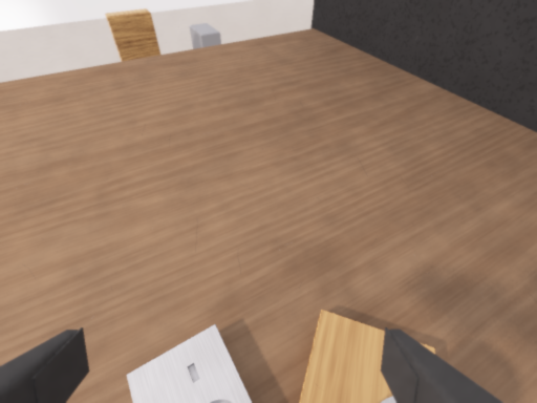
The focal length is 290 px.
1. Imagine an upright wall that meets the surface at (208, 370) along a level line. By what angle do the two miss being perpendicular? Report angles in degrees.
0°
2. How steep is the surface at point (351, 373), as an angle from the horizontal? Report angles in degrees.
0°
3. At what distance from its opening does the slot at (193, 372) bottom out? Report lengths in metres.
0.004 m
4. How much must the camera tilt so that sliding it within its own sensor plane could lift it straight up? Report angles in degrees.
46°
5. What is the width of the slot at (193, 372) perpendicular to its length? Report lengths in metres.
0.006 m
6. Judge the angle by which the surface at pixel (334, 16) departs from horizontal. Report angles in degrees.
90°
